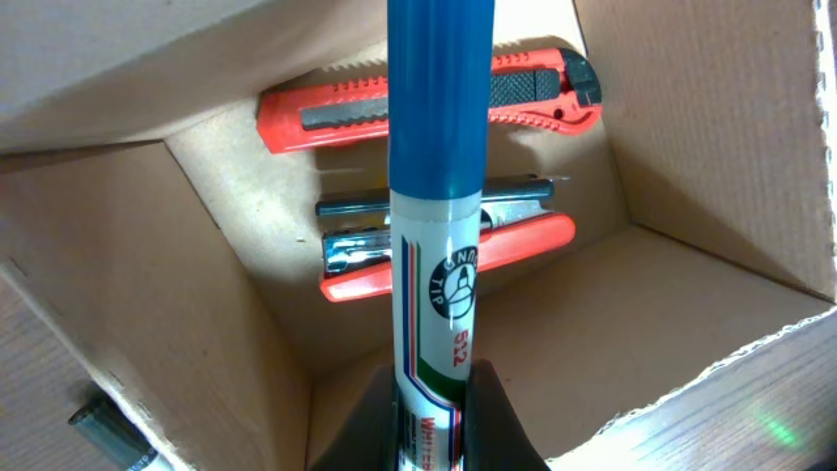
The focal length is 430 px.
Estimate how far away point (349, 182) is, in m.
0.187
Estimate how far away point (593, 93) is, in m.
0.190
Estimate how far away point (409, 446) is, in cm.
8.4
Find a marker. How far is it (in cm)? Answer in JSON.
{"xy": [440, 28], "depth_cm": 5.9}
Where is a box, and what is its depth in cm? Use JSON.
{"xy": [161, 241], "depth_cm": 13.6}
